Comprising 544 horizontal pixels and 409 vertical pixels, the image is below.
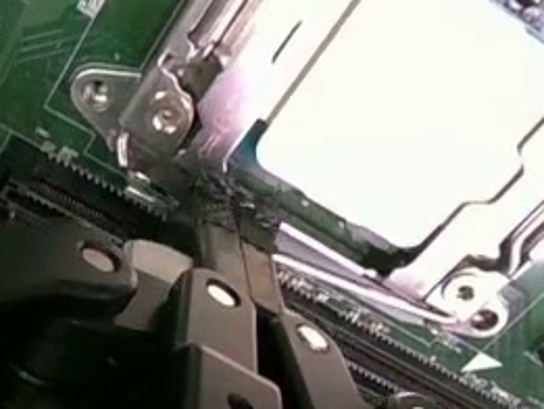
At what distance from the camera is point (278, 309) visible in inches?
4.94

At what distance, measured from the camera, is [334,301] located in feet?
0.579

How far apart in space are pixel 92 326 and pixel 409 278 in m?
0.083

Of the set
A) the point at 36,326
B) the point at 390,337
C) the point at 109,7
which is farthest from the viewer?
the point at 390,337

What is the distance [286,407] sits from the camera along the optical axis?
107 millimetres

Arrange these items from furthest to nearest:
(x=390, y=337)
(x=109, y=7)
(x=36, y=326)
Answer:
(x=390, y=337)
(x=109, y=7)
(x=36, y=326)

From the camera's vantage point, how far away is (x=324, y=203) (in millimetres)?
157

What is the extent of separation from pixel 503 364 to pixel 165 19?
0.345ft

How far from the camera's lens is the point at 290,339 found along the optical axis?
11.9 centimetres

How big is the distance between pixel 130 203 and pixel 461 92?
2.48 inches

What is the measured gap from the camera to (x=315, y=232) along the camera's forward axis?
16.4cm

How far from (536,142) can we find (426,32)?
31 mm

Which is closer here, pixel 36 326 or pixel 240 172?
pixel 36 326

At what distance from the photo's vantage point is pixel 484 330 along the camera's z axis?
0.596 feet

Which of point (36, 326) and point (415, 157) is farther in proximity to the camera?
point (415, 157)

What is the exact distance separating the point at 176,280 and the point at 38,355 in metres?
0.025

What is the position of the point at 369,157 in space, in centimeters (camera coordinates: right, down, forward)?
(1.7, -0.8, 15.3)

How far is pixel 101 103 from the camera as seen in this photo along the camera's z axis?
0.152 metres

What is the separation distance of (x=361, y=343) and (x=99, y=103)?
7.4 cm

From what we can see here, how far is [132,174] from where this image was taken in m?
0.155

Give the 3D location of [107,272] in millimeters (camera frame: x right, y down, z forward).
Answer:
(-22, 9, 108)

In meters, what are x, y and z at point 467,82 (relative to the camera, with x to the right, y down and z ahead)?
(0.032, -0.020, 0.148)
